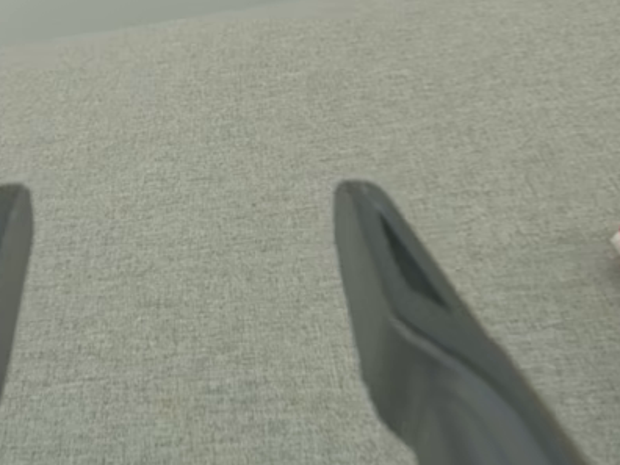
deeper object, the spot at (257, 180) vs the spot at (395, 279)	The spot at (257, 180)
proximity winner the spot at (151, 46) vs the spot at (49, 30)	The spot at (151, 46)
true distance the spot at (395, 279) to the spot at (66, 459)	0.18 m
